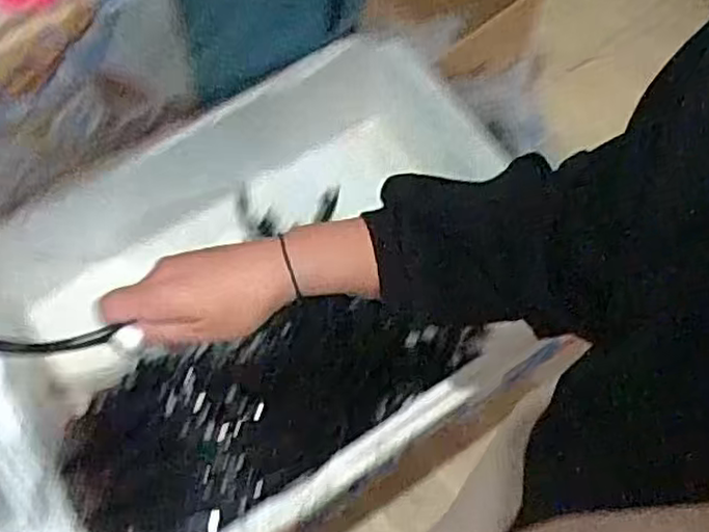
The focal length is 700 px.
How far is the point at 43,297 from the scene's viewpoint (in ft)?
2.726

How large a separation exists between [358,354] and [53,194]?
35.7cm

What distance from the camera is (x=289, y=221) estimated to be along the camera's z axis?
0.953 meters

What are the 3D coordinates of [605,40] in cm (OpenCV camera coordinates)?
(43.9, -38.7, 126.9)

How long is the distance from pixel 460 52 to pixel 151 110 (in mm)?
441

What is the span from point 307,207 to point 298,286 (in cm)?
51.7

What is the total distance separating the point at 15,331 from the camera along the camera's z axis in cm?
82.2

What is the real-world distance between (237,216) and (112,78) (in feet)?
0.898

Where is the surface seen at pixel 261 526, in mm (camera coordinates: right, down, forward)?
(-86, 238, 622)

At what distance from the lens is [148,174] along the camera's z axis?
815 millimetres

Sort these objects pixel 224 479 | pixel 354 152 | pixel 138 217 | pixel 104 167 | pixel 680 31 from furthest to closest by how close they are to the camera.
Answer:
pixel 680 31
pixel 354 152
pixel 138 217
pixel 104 167
pixel 224 479

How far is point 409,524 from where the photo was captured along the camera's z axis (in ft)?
2.896

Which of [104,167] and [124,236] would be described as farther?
[124,236]

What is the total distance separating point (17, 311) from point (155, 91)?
0.986ft

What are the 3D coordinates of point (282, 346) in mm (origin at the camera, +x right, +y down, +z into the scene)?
(-70, 81, 686)

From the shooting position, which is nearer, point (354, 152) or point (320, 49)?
point (320, 49)

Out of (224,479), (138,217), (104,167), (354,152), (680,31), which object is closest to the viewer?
(224,479)

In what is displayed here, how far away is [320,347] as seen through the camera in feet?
2.266

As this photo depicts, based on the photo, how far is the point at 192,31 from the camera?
2.331 feet

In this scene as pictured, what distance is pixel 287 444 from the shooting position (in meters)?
0.666

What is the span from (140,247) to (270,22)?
0.995 ft

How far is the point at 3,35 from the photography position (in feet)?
1.869
